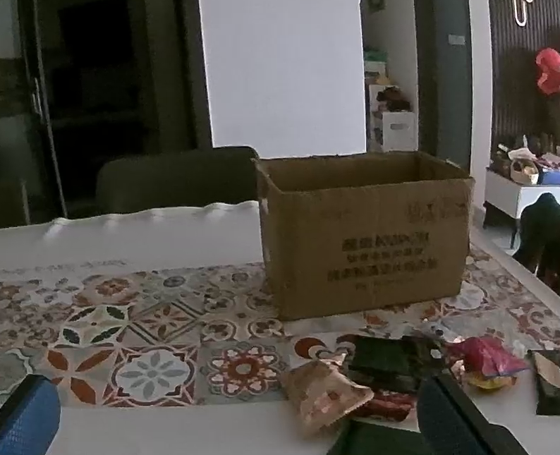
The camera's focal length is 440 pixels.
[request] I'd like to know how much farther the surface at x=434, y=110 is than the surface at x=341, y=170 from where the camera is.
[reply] About 295.6 cm.
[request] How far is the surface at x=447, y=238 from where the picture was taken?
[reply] About 47.4 cm.
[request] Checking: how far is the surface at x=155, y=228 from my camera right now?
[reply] About 79.0 cm.
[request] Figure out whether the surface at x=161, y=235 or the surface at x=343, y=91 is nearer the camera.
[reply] The surface at x=161, y=235.
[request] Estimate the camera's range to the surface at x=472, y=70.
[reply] About 261.9 cm.
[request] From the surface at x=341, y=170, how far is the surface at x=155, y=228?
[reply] About 38.9 cm.
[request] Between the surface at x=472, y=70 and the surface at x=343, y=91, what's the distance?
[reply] About 157.5 cm.
